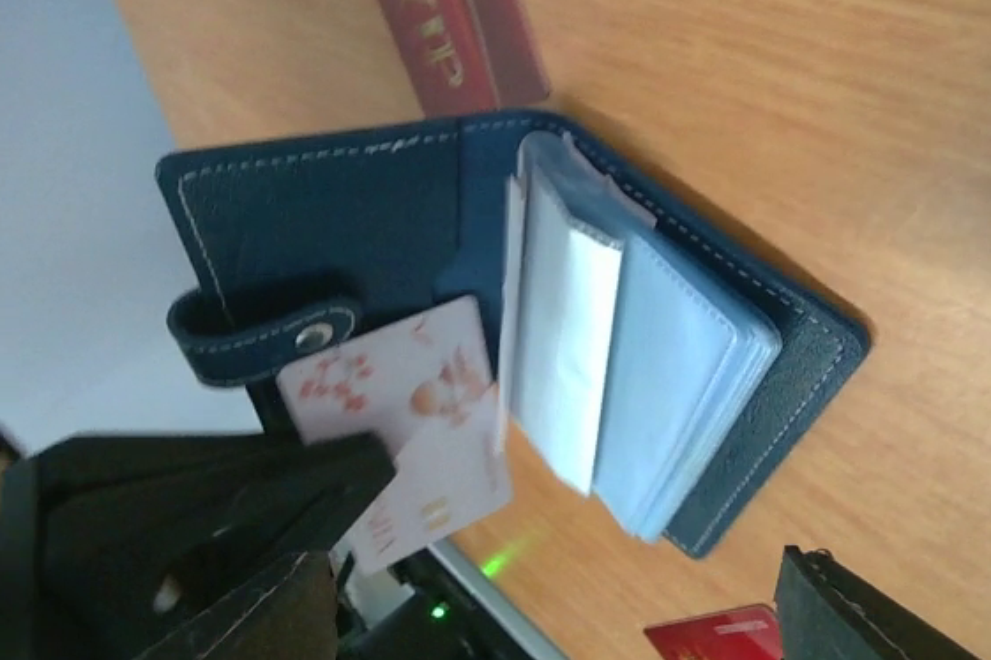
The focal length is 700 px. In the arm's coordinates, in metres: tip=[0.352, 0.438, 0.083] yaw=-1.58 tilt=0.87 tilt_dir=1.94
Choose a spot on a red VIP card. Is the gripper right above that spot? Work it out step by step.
Red VIP card: pixel (723, 653)
Where the gripper would land: (817, 363)
Error right in the picture ~ 0.000 m
Error up in the picture ~ -0.133 m
Picture right, in the arm's axes = (cos(yaw), sin(yaw)) = (cos(-1.58), sin(-1.58)) = (-0.009, -1.000)
Picture up, in the arm's axes = (-sin(yaw), cos(yaw)) = (1.000, -0.009)
Move = error right * picture right + error up * picture up = 0.000 * (-0.009, -1.000) + (-0.133) * (1.000, -0.009) = (-0.133, 0.001) m
New position = tip + move = (0.352, 0.438) + (-0.133, 0.001) = (0.219, 0.439) m
Distance to move = sqrt((-0.133)**2 + 0.001**2) = 0.133 m
Lined up (within 0.02 m)? 0.133 >= 0.02, so no
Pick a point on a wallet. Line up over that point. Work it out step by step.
Wallet: pixel (322, 239)
Where the gripper would land: (817, 363)
Error right in the picture ~ -0.090 m
Error up in the picture ~ 0.006 m
Picture right, in the arm's axes = (cos(yaw), sin(yaw)) = (cos(-1.58), sin(-1.58)) = (-0.009, -1.000)
Picture up, in the arm's axes = (-sin(yaw), cos(yaw)) = (1.000, -0.009)
Move = error right * picture right + error up * picture up = -0.090 * (-0.009, -1.000) + 0.006 * (1.000, -0.009) = (0.007, 0.090) m
New position = tip + move = (0.352, 0.438) + (0.007, 0.090) = (0.359, 0.528) m
Distance to move = sqrt(0.007**2 + 0.090**2) = 0.090 m
Lined up before the move (within 0.02 m)? 0.090 >= 0.02, so no
